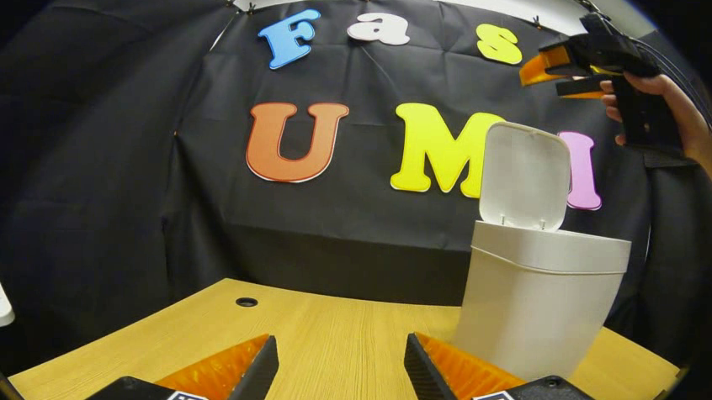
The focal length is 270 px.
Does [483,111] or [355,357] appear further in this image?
[483,111]

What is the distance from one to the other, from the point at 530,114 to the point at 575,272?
713 mm

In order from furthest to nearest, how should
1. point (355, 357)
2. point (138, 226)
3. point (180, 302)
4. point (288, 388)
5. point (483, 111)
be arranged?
point (483, 111)
point (138, 226)
point (180, 302)
point (355, 357)
point (288, 388)

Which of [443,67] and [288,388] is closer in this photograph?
[288,388]

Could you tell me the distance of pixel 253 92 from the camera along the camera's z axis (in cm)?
74.8

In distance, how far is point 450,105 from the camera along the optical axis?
28.38 inches

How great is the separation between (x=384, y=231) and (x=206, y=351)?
20.17 inches

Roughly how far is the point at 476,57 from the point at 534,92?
0.764 ft

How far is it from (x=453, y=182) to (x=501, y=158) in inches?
12.57

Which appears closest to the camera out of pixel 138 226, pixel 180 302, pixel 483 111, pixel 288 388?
pixel 288 388

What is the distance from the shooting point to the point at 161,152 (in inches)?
25.09

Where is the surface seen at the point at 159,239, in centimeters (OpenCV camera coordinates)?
(-58.5, 11.6, 63.8)

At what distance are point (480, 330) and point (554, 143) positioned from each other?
364 millimetres

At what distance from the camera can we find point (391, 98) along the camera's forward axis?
731mm

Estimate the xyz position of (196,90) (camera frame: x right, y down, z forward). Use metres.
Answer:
(-0.520, -0.437, 0.717)

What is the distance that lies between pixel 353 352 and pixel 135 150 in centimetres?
76.9

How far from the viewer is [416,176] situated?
0.70 meters

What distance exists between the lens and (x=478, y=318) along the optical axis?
0.961 ft

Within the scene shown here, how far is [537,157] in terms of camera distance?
0.37 meters

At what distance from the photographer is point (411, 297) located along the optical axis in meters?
0.66

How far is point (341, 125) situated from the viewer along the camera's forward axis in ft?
2.40

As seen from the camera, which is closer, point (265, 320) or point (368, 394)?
point (368, 394)

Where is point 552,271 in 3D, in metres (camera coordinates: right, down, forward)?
(0.190, 0.070, 0.199)
